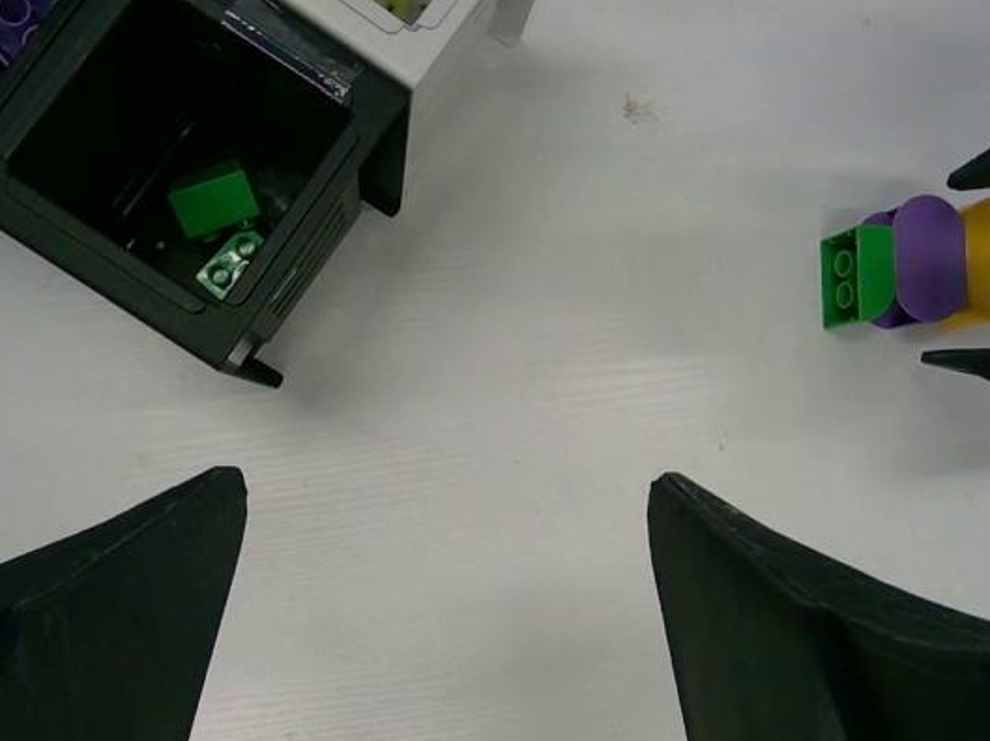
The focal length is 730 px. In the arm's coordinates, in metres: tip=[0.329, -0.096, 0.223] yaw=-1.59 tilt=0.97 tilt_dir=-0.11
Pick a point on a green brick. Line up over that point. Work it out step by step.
Green brick: pixel (216, 199)
Going straight down, the gripper lands at: (397, 470)
Offset right in the image ≈ -0.076 m
Offset up in the image ≈ 0.109 m
Image right, in the arm's axes = (cos(yaw), sin(yaw)) = (cos(-1.59), sin(-1.59)) = (-0.019, -1.000)
Image up, in the arm's axes = (-sin(yaw), cos(yaw)) = (1.000, -0.019)
Move = offset right * image right + offset up * image up = -0.076 * (-0.019, -1.000) + 0.109 * (1.000, -0.019) = (0.110, 0.074) m
Goal = tip + move = (0.329, -0.096) + (0.110, 0.074) = (0.439, -0.022) m
Length of the move = sqrt(0.110^2 + 0.074^2) = 0.133 m
Lined up to begin with (within 0.02 m)? 0.133 >= 0.02, so no
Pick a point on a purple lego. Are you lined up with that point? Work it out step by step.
Purple lego: pixel (8, 2)
Going straight down, the gripper lands at: (397, 470)
Offset right in the image ≈ -0.155 m
Offset up in the image ≈ 0.179 m
Image right, in the arm's axes = (cos(yaw), sin(yaw)) = (cos(-1.59), sin(-1.59)) = (-0.019, -1.000)
Image up, in the arm's axes = (-sin(yaw), cos(yaw)) = (1.000, -0.019)
Move = offset right * image right + offset up * image up = -0.155 * (-0.019, -1.000) + 0.179 * (1.000, -0.019) = (0.182, 0.152) m
Goal = tip + move = (0.329, -0.096) + (0.182, 0.152) = (0.511, 0.056) m
Length of the move = sqrt(0.182^2 + 0.152^2) = 0.237 m
Lined up (within 0.02 m)? 0.237 >= 0.02, so no
